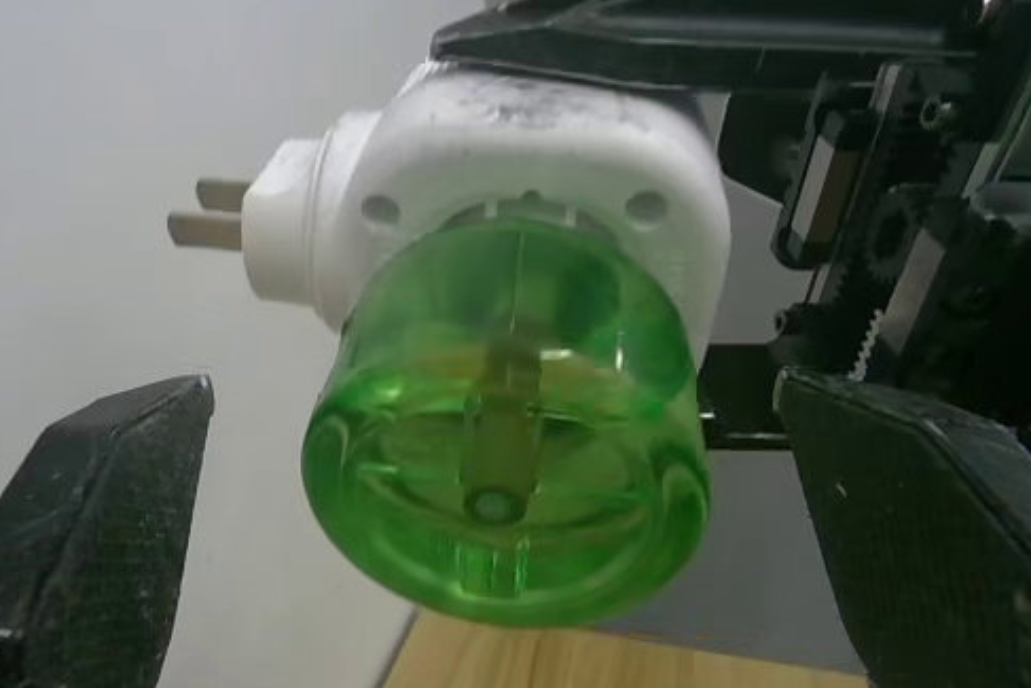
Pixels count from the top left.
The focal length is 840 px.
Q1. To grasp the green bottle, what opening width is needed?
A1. 1.6 inches

